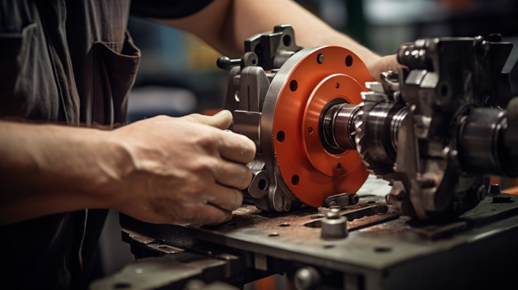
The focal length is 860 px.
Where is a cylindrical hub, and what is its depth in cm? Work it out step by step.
Location: (485, 143)
Endpoints: (478, 108), (491, 173)
Size in the image = √((491 - 478)² + (173 - 108)²) = 66 px
Real size ≈ 4.9 cm
Distance from the camera = focal length · real size / size in the image = 860 · 4.9 / 66 = 63.8 cm
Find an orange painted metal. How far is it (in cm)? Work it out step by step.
Location: (304, 125)
Endpoints: (310, 205), (326, 46)
Size in the image = √((326 - 310)² + (205 - 46)²) = 160 px
Real size ≈ 13.7 cm
Distance from the camera = focal length · real size / size in the image = 860 · 13.7 / 160 = 73.6 cm
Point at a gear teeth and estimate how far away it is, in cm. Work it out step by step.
Location: (363, 141)
Endpoints: (362, 103), (376, 176)
Size in the image = √((376 - 362)² + (176 - 103)²) = 74 px
Real size ≈ 5.9 cm
Distance from the camera = focal length · real size / size in the image = 860 · 5.9 / 74 = 68.6 cm
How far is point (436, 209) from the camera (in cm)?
63.6
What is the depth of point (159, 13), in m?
1.011
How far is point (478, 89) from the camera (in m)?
0.661
